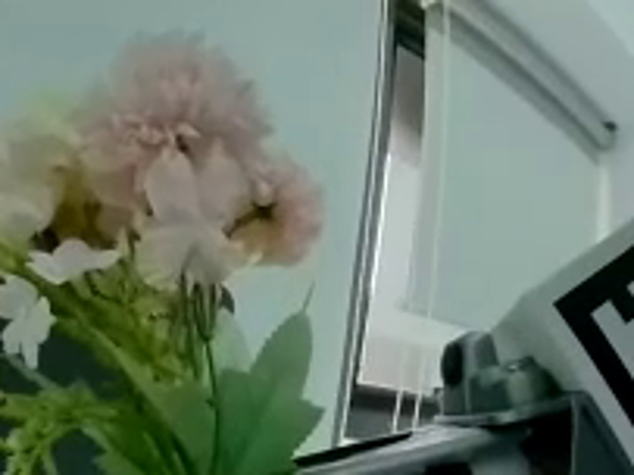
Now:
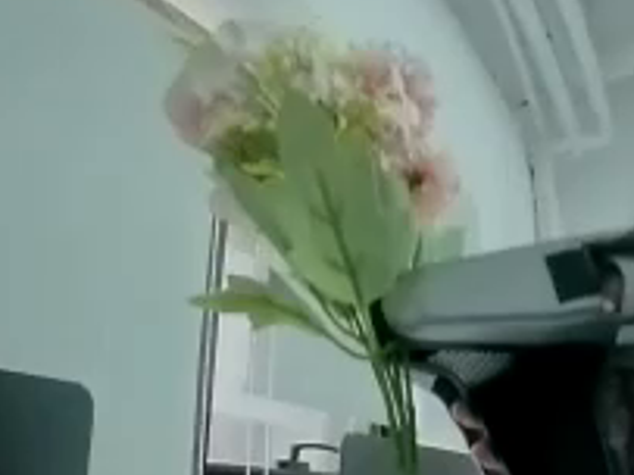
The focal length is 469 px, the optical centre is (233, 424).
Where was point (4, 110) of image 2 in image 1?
[146, 15]
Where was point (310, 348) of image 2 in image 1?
[477, 268]
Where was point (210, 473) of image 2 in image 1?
[359, 394]
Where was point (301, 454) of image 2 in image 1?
hidden
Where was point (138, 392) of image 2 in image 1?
[289, 302]
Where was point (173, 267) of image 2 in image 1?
[329, 172]
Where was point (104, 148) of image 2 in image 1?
[253, 48]
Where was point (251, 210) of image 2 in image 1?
moved
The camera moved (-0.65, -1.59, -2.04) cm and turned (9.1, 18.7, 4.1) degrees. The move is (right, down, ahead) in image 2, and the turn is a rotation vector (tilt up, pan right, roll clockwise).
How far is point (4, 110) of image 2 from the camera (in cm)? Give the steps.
Same point in image 1: (146, 15)
Lens distortion: too large to triangulate
Depth ≈ 46.7 cm
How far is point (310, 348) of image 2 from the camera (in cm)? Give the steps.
Same point in image 1: (477, 268)
Lens distortion: too large to triangulate
Depth ≈ 91.7 cm
